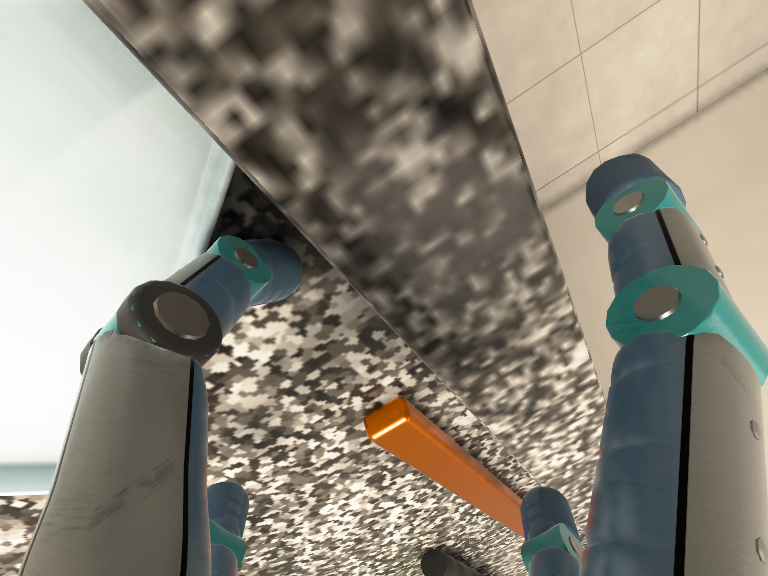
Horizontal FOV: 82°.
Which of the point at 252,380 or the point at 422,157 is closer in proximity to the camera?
the point at 422,157

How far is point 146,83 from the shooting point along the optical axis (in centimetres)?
8.2

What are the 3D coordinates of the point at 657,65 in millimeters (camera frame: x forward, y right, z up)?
(1123, 691, 562)

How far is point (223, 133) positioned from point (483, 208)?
0.189 feet

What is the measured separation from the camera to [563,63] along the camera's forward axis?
104.4cm

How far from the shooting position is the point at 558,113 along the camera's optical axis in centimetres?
112.9

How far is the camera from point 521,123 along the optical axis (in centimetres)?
111.7

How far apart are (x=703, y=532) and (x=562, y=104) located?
125.1 cm

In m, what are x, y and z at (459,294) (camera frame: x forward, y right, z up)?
(0.120, 0.020, -0.002)

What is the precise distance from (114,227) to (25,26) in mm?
39

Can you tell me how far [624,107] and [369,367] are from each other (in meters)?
1.304

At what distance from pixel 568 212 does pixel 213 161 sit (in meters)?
1.329

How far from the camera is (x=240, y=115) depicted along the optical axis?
0.074m

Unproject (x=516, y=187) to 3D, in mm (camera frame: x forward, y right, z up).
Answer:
(102, 30, 23)

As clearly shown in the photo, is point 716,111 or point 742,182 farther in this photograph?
point 716,111

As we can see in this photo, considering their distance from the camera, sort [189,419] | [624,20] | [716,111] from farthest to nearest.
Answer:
[716,111], [624,20], [189,419]

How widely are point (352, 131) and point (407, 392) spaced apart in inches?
4.84

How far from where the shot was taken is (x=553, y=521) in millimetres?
131

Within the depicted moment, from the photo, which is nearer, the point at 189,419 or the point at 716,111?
the point at 189,419

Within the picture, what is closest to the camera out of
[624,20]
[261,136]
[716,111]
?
[261,136]

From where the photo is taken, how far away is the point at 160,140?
0.292ft

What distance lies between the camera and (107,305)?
110mm

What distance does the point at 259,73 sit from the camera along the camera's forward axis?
7.1 cm
